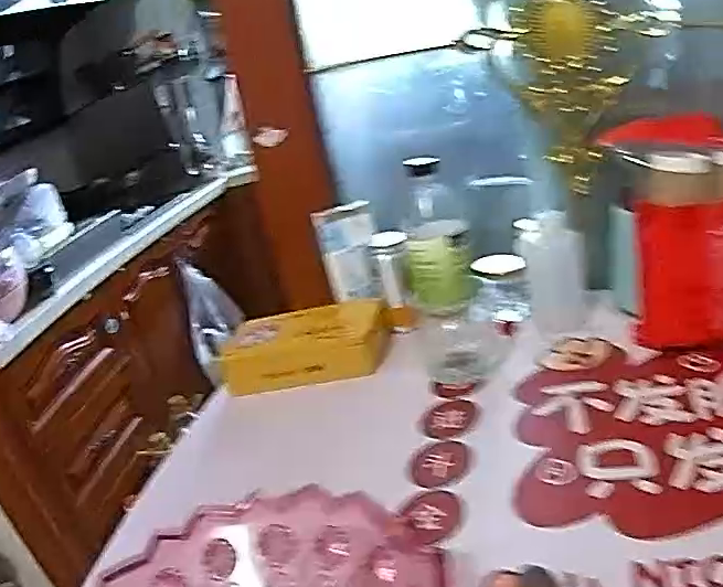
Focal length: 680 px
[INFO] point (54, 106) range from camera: 224.7 cm.
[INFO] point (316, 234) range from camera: 86.7 cm.
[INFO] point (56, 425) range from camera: 143.3 cm.
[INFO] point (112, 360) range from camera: 167.0 cm.
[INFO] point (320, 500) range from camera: 43.2 cm.
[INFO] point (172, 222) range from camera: 203.3 cm.
